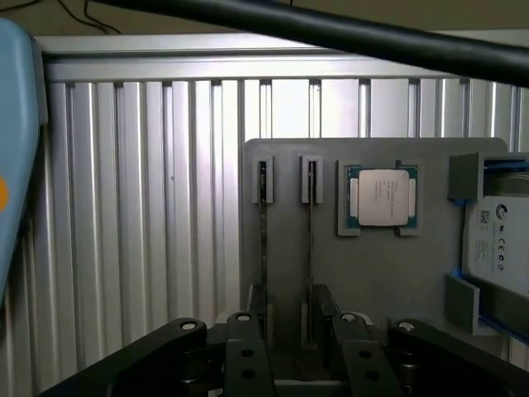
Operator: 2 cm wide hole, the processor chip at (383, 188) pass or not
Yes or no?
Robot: no
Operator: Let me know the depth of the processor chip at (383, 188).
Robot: Depth: 24 cm.
